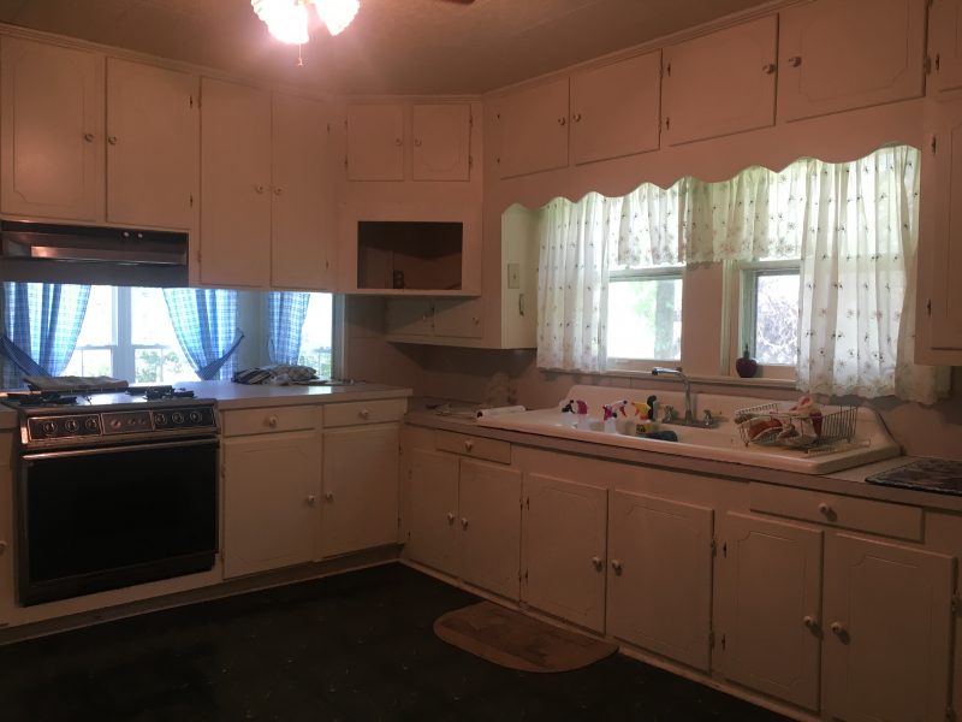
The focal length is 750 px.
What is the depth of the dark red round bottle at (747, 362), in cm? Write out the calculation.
Opposite edges: (745, 344), (745, 378)
True span ≈ 13.9 cm
Apparent span = 378 - 344 = 34 px
Distance = focal length × true span / apparent span = 750 × 13.9 / 34 = 306.6 cm
